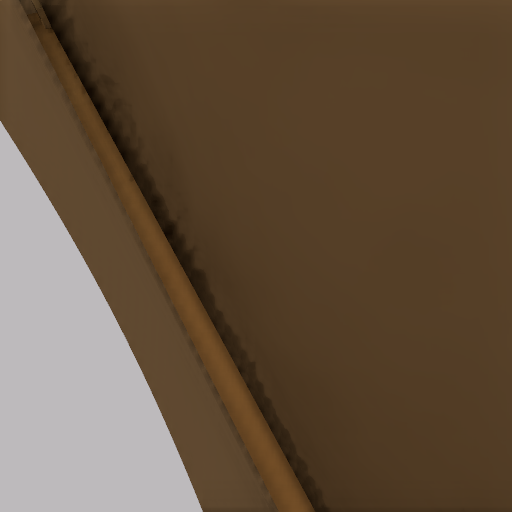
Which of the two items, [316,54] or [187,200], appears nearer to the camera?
[316,54]

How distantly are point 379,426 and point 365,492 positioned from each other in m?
0.156

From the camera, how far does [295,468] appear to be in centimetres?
76.4

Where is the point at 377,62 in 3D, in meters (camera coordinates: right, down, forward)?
(0.034, -0.053, 0.087)

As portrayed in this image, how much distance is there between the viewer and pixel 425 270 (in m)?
0.106

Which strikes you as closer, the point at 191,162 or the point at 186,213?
the point at 191,162

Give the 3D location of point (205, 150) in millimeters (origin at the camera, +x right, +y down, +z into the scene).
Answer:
(-42, -87, 259)

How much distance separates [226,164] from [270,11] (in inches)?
4.72

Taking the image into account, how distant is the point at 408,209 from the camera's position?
100mm

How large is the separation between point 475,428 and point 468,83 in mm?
120

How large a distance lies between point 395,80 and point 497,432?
12.1cm

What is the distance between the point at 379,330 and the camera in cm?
14.8

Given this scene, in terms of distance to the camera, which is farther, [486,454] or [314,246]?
[314,246]

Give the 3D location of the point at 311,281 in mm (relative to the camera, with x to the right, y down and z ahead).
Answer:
(34, 15, 191)

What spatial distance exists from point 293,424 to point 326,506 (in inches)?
9.03

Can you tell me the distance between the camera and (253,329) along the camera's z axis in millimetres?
430

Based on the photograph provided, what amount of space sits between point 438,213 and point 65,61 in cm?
191.5

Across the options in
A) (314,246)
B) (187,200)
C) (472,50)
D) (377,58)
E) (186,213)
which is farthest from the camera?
(186,213)

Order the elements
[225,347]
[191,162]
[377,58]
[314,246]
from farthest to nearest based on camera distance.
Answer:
[225,347], [191,162], [314,246], [377,58]

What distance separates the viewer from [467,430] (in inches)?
4.88

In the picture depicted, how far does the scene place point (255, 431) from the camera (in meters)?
0.880

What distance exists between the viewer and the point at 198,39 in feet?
0.585

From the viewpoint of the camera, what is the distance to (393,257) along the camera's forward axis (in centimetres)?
11.7
